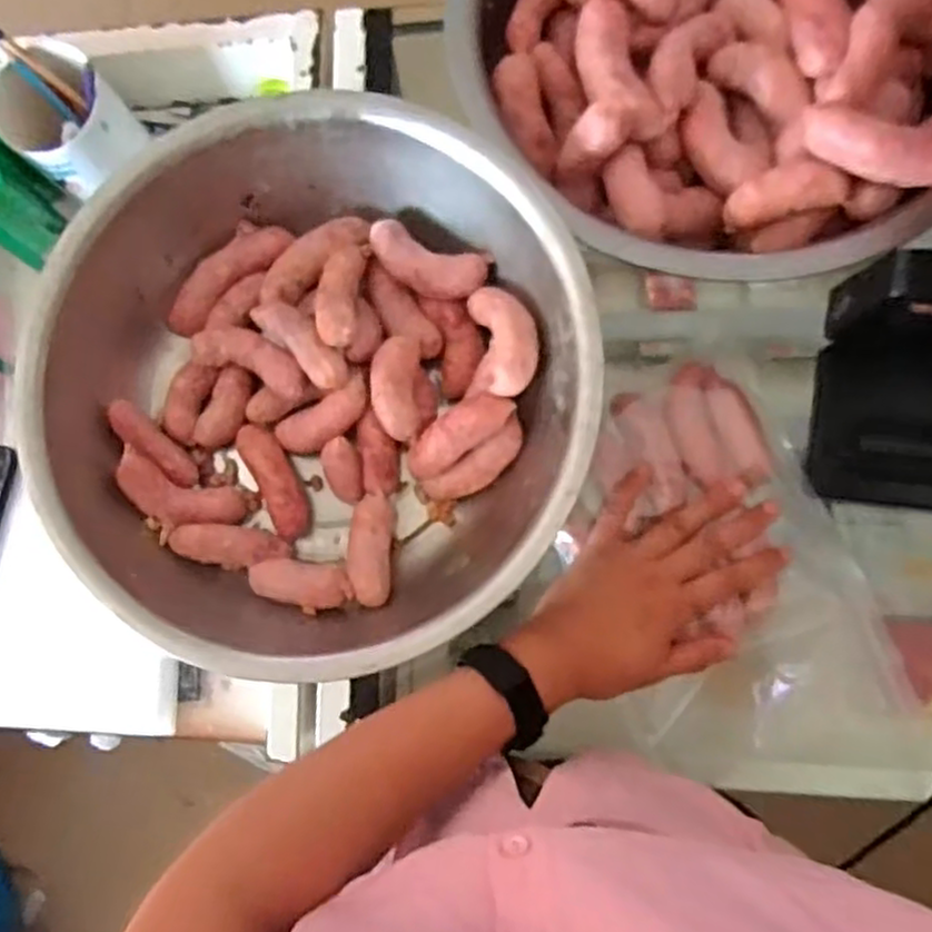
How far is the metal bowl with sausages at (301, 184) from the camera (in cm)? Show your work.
Edges: (316, 88), (313, 684)
Real span: about 41.3 cm
Span in the image = sqrt((316 - 313)^2 + (684 - 88)^2) = 596 px
Focal length: about 810 px
Depth = focal length * real span / span in the image = 810 * 41.3 / 596 = 56.1 cm
